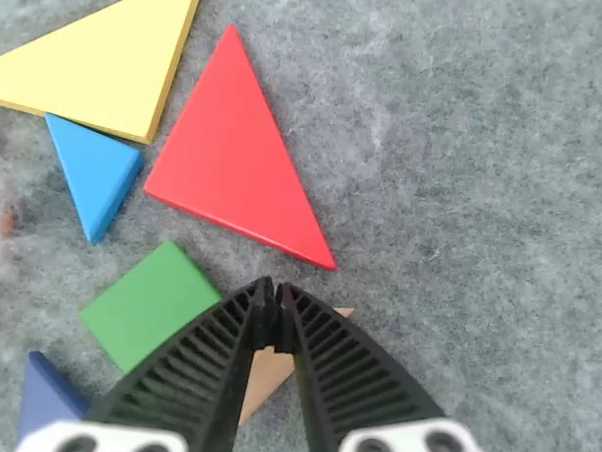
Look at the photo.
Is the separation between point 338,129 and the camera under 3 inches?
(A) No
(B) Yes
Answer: A
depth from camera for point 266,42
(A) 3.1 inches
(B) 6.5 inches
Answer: B
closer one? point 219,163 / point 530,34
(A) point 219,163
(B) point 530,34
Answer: A
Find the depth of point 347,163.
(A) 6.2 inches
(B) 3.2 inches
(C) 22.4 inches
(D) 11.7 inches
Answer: A
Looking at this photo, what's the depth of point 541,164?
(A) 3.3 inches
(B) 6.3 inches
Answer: B
